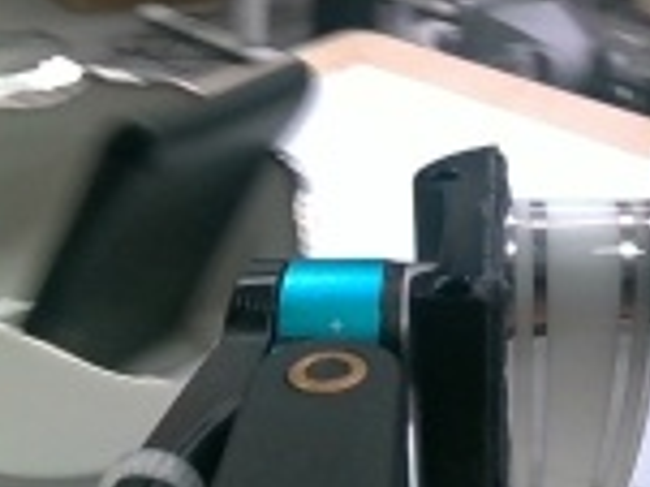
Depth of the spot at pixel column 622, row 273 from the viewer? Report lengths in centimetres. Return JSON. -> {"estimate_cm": 10.1}
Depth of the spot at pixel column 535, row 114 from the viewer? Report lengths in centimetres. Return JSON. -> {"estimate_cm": 61.2}
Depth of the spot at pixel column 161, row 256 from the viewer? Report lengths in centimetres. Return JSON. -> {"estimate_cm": 27.7}
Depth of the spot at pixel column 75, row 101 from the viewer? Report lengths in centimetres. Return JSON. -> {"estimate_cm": 32.1}
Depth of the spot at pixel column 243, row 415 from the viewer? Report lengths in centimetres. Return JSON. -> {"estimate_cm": 7.1}
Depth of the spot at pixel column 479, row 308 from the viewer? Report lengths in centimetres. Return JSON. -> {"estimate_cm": 8.1}
